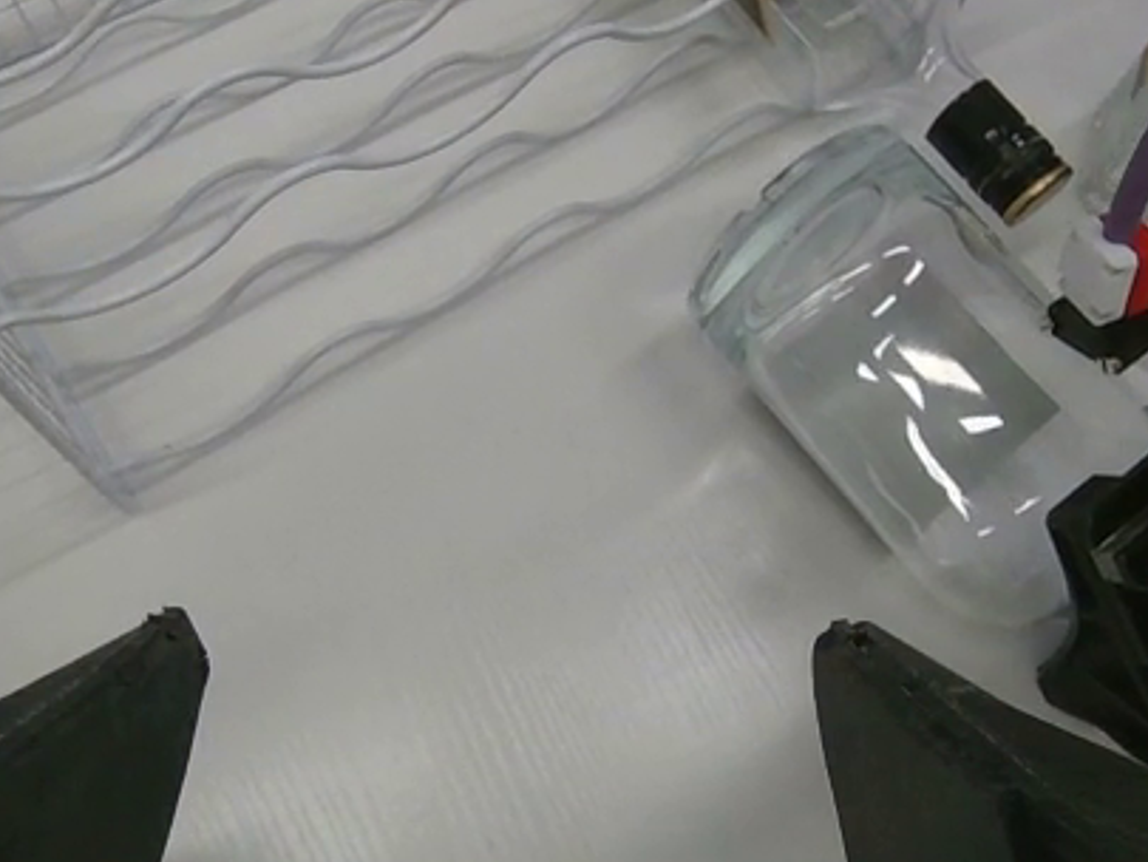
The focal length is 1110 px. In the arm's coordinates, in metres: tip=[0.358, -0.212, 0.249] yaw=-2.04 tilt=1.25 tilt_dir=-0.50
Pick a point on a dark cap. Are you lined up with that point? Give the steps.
Dark cap: at (982, 134)
Where the gripper would land if it went straight down: (479, 821)
Gap right in the image ≈ 0.172 m
Gap up in the image ≈ 0.231 m
Image right, in the arm's axes = (cos(yaw), sin(yaw)) = (cos(-2.04), sin(-2.04)) = (-0.452, -0.892)
Image up, in the arm's axes = (-sin(yaw), cos(yaw)) = (0.892, -0.452)
Move = gap right * image right + gap up * image up = 0.172 * (-0.452, -0.892) + 0.231 * (0.892, -0.452) = (0.128, -0.258) m
Goal = tip + move = (0.358, -0.212) + (0.128, -0.258) = (0.486, -0.470) m
Length of the move = sqrt(0.128^2 + (-0.258)^2) = 0.288 m
Lined up (within 0.02 m)? 0.288 >= 0.02, so no
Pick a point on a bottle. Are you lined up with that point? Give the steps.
Bottle: at (874, 310)
Where the gripper would land if it went straight down: (479, 821)
Gap right in the image ≈ 0.131 m
Gap up in the image ≈ 0.166 m
Image right, in the arm's axes = (cos(yaw), sin(yaw)) = (cos(-2.04), sin(-2.04)) = (-0.452, -0.892)
Image up, in the arm's axes = (-sin(yaw), cos(yaw)) = (0.892, -0.452)
Move = gap right * image right + gap up * image up = 0.131 * (-0.452, -0.892) + 0.166 * (0.892, -0.452) = (0.089, -0.192) m
Goal = tip + move = (0.358, -0.212) + (0.089, -0.192) = (0.447, -0.404) m
Length of the move = sqrt(0.089^2 + (-0.192)^2) = 0.212 m
Lined up (within 0.02 m)? 0.212 >= 0.02, so no
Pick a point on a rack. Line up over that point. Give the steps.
Rack: at (143, 72)
Where the gripper would land if it went straight down: (479, 821)
Gap right in the image ≈ -0.142 m
Gap up in the image ≈ 0.287 m
Image right, in the arm's axes = (cos(yaw), sin(yaw)) = (cos(-2.04), sin(-2.04)) = (-0.452, -0.892)
Image up, in the arm's axes = (-sin(yaw), cos(yaw)) = (0.892, -0.452)
Move = gap right * image right + gap up * image up = -0.142 * (-0.452, -0.892) + 0.287 * (0.892, -0.452) = (0.320, -0.003) m
Goal = tip + move = (0.358, -0.212) + (0.320, -0.003) = (0.678, -0.215) m
Length of the move = sqrt(0.320^2 + (-0.003)^2) = 0.320 m
Lined up before moving (within 0.02 m)? 0.320 >= 0.02, so no
